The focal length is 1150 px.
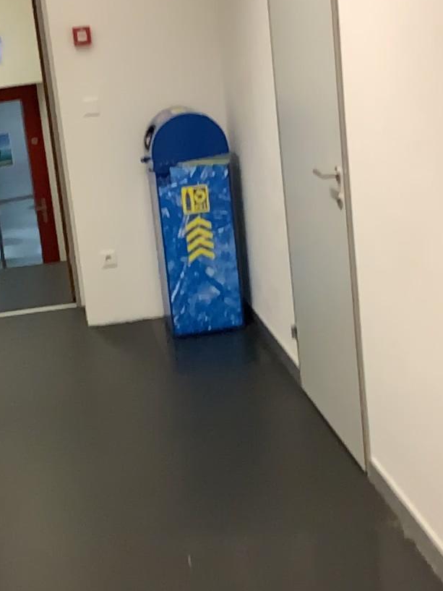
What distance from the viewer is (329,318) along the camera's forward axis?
13.0ft

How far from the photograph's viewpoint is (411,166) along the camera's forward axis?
115 inches

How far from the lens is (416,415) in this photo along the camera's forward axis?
125 inches

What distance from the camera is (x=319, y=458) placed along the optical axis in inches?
162

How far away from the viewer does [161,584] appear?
10.8ft

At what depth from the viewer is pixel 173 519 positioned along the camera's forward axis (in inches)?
146

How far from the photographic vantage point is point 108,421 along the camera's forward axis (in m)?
4.63

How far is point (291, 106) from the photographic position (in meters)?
4.34

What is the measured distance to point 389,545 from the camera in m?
3.41
